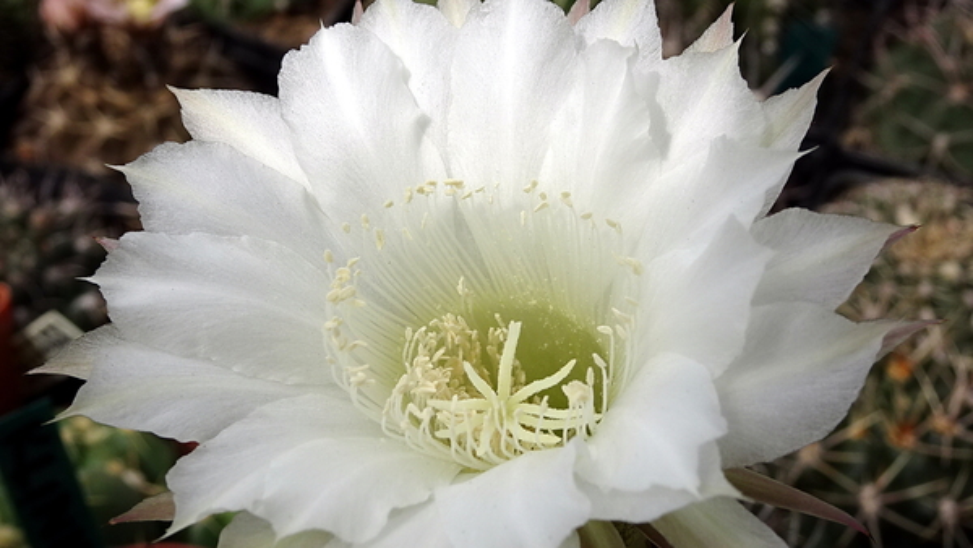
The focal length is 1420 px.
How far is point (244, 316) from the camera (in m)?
0.17
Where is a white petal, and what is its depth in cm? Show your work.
Location: (300, 462)
Opposite edges: (167, 475), (456, 469)
Size in the image = sqrt((456 - 167)^2 + (475 - 469)^2) = 289 px
Actual size: about 3.2 cm
Depth = focal length * actual size / size in the image = 1420 * 3.2 / 289 = 15.7 cm
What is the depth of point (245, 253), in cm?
17.2
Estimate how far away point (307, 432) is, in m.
0.17
